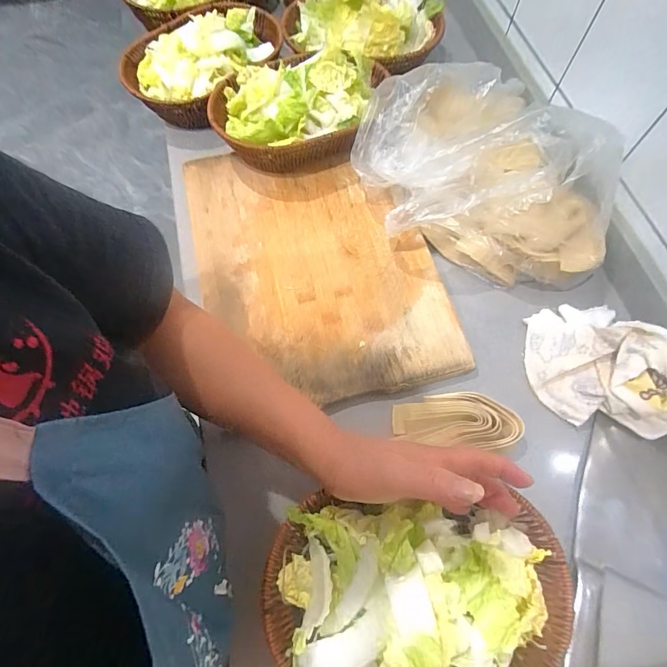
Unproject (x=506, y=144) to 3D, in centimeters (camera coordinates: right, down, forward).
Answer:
(17.5, -19.2, 41.0)

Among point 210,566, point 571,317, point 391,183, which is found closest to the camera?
point 210,566

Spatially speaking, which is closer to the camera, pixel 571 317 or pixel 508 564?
pixel 508 564

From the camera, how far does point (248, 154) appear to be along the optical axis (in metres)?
0.543

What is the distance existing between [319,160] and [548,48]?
58.7cm

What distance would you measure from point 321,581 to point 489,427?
0.210 metres

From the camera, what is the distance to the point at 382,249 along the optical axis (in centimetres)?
50.1

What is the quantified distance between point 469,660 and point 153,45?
783mm

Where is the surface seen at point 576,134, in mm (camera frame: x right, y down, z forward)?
(227, -185, 377)

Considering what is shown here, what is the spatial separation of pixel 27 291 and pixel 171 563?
17.2cm

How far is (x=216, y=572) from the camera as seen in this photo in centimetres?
29.7

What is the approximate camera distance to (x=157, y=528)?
0.230m

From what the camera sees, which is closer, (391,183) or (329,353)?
(329,353)

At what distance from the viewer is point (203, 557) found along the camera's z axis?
282 mm

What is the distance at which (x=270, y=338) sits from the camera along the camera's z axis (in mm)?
454

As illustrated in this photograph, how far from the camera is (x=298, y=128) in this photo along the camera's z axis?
0.511 metres

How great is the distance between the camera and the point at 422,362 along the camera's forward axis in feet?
1.448

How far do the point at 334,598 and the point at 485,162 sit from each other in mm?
448

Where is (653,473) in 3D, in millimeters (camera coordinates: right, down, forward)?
(326, 143, 412)

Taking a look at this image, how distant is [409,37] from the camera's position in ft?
2.048

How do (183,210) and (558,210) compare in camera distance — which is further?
(183,210)

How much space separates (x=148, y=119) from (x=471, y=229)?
49.5 cm

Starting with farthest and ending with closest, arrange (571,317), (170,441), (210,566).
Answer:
1. (571,317)
2. (210,566)
3. (170,441)
